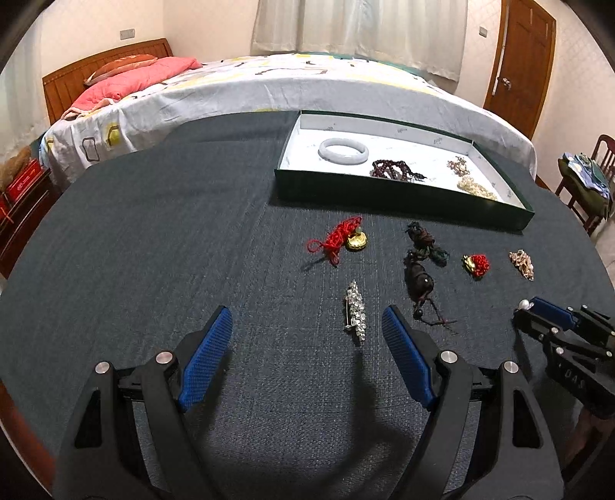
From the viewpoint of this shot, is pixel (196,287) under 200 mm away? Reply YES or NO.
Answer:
YES
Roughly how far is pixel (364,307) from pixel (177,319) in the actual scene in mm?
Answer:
approx. 133 mm
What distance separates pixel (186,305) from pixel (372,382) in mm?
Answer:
approx. 137 mm
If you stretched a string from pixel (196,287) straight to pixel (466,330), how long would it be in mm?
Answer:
approx. 208 mm
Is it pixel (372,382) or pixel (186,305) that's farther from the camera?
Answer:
pixel (186,305)
